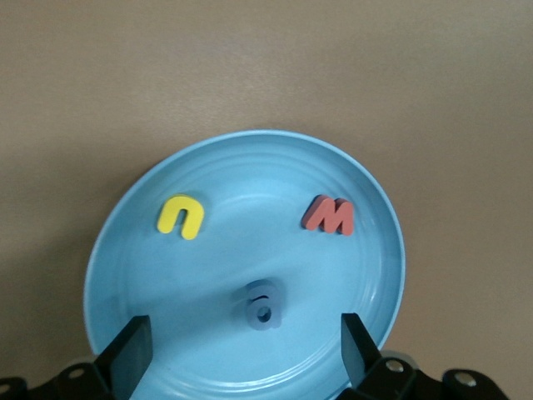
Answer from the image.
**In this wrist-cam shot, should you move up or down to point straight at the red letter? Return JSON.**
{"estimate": "up"}

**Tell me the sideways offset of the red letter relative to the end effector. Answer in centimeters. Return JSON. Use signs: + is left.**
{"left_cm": -5.1}

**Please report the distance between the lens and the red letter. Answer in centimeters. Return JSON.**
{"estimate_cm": 21.2}

